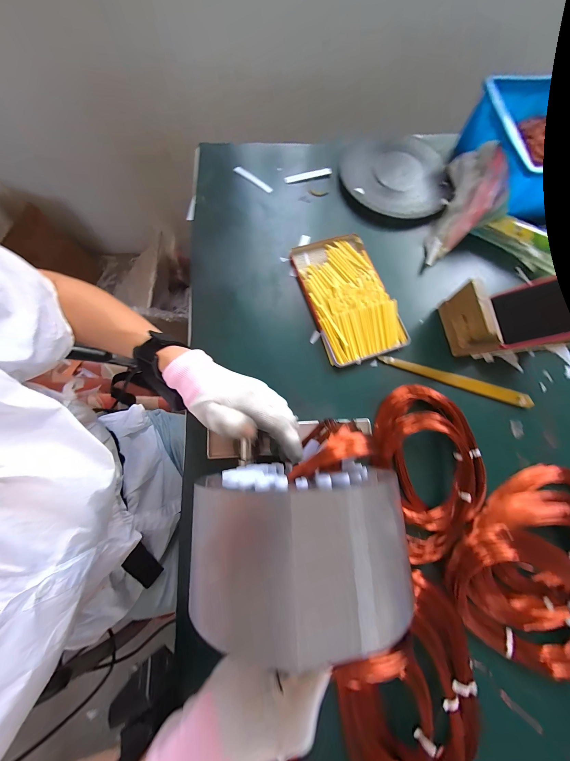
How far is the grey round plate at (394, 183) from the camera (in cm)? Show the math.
Opposite edges: (339, 177), (447, 177)
Physical span ≈ 19.2 cm
Span in the image = 447 − 339 = 108 px
Focal length ≈ 240 px
Depth = focal length × physical span ÷ span in the image = 240 × 19.2 ÷ 108 = 42.7 cm
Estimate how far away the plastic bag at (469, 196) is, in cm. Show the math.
Opposite edges: (497, 143), (425, 265)
Physical span ≈ 22.2 cm
Span in the image = √((497 − 425)² + (265 − 143)²) = 142 px
Depth = focal length × physical span ÷ span in the image = 240 × 22.2 ÷ 142 = 37.5 cm
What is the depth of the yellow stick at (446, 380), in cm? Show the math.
Opposite edges: (378, 357), (533, 404)
Physical span ≈ 22.9 cm
Span in the image = √((533 − 378)² + (404 − 357)²) = 162 px
Depth = focal length × physical span ÷ span in the image = 240 × 22.9 ÷ 162 = 33.9 cm
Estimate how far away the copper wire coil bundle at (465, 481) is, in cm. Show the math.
Opposite edges: (393, 390), (452, 546)
Physical span ≈ 20.7 cm
Span in the image = √((452 − 393)² + (546 − 390)²) = 167 px
Depth = focal length × physical span ÷ span in the image = 240 × 20.7 ÷ 167 = 29.7 cm
